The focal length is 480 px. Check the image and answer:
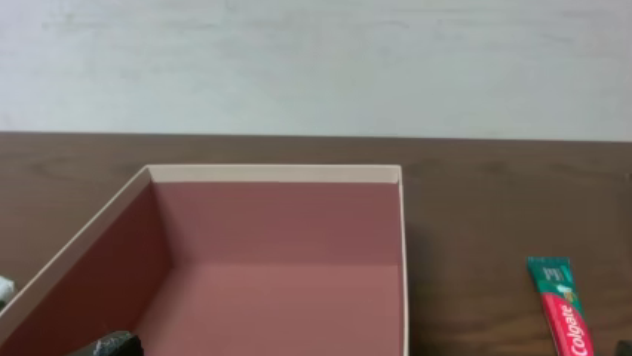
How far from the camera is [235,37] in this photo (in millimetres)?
584

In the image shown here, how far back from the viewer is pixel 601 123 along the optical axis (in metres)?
0.546

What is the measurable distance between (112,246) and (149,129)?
1.229 ft

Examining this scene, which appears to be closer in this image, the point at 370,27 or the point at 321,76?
the point at 370,27

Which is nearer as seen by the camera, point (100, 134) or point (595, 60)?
point (595, 60)

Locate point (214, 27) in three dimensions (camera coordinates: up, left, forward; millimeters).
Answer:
(174, 115, 583)

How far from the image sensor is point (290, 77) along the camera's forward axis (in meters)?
0.595

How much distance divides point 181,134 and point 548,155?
1.527 ft

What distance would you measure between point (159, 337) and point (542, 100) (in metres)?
0.474

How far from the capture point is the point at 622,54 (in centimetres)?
50.5

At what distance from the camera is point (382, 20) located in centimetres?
54.0

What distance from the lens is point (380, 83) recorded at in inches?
22.65

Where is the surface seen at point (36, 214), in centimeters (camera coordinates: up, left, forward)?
(-3.6, 27.1, 49.9)

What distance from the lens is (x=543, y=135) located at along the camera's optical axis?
567mm

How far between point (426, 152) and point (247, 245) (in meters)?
0.274

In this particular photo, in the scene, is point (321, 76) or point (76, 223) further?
point (321, 76)

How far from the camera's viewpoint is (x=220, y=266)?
0.405 m

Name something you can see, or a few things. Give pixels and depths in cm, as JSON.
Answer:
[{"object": "Colgate tube", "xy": [565, 335], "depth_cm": 28.1}]
